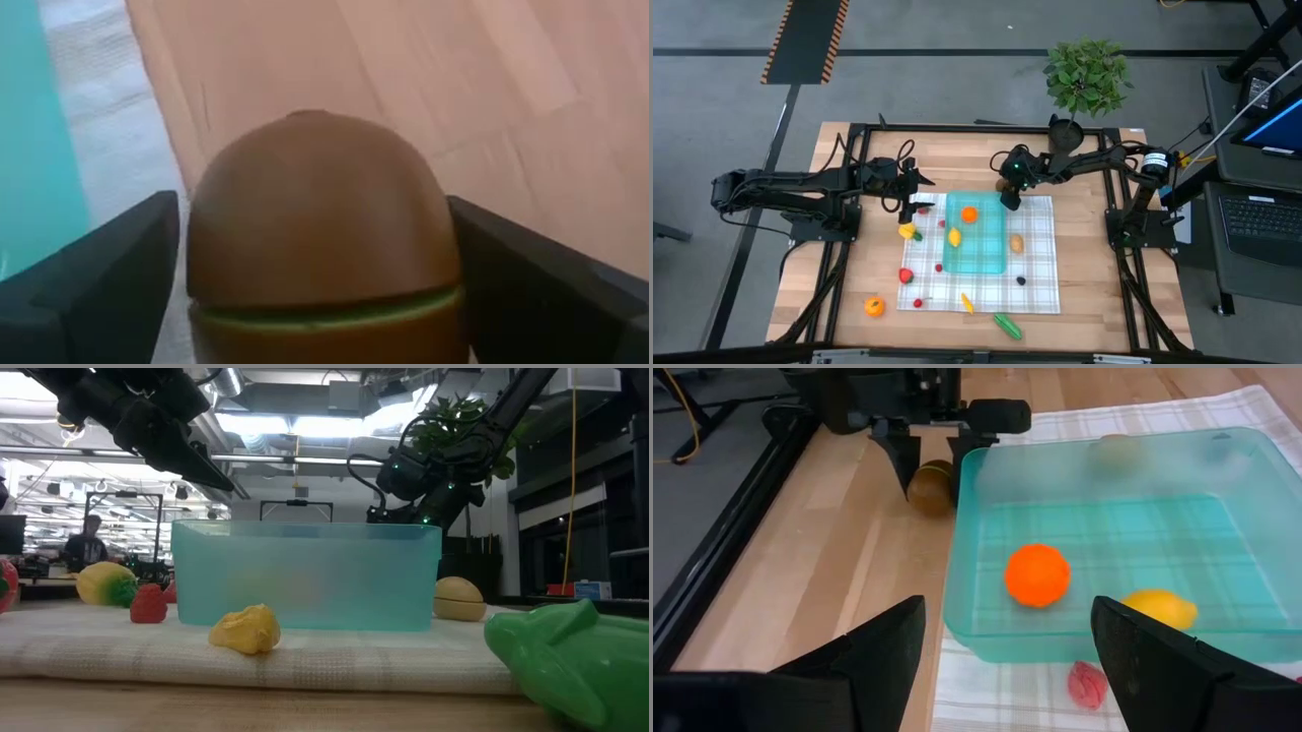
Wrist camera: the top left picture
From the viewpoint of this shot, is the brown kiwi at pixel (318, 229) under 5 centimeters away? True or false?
False

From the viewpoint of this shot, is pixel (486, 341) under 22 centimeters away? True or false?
True

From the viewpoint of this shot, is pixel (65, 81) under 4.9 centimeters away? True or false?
False

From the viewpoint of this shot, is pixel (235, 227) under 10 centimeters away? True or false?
True

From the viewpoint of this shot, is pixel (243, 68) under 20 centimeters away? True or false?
True

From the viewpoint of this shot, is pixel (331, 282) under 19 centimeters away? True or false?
True

